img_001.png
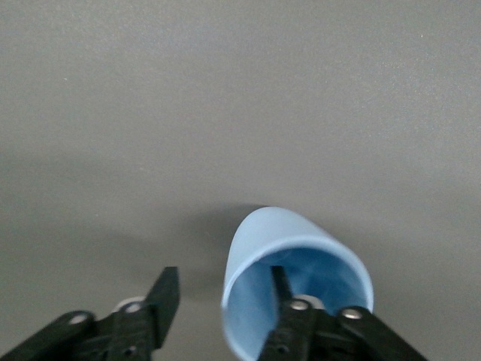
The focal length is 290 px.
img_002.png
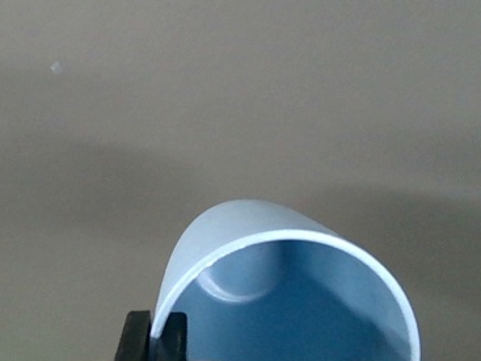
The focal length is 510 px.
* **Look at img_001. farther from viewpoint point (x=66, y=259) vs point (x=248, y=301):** point (x=66, y=259)
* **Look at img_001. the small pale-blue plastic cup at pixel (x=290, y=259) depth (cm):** 22.7
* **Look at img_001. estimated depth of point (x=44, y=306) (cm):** 25.1
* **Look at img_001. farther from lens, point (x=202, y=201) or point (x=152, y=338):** point (x=202, y=201)
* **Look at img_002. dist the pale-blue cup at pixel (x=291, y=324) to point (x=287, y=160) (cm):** 16.2
